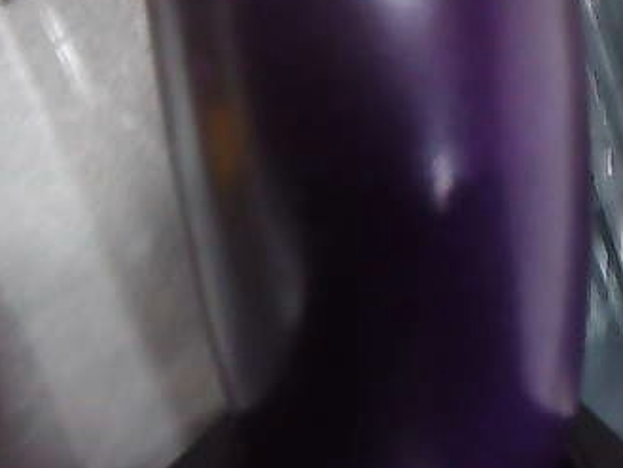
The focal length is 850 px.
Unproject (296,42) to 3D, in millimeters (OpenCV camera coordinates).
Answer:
(-1, -17, 75)

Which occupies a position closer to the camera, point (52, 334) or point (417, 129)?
point (417, 129)

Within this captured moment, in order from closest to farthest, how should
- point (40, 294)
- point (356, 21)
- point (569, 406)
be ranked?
point (356, 21) < point (569, 406) < point (40, 294)

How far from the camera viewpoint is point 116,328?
0.240m

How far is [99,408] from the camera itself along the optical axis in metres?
0.235

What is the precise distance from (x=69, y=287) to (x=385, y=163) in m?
0.173

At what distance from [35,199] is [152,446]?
7.4 cm

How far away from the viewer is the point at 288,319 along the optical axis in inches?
3.42

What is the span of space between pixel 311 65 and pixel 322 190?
0.038 feet

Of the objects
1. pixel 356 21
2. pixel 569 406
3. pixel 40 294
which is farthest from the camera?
pixel 40 294

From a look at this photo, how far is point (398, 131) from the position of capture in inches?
3.02

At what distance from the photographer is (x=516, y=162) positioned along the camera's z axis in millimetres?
81

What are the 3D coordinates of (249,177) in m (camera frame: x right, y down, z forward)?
(-0.006, -0.005, 0.081)

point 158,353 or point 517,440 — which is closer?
point 517,440

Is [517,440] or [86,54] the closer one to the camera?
[517,440]

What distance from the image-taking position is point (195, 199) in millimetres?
88

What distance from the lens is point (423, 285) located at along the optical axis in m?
0.083

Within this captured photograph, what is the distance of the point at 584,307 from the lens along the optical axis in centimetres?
9.7

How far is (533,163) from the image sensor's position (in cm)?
8.2

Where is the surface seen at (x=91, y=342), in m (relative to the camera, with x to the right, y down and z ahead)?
(-0.058, 0.029, 0.236)

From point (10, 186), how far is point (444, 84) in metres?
0.176

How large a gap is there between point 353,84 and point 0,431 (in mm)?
176

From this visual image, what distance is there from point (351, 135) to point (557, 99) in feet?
0.072
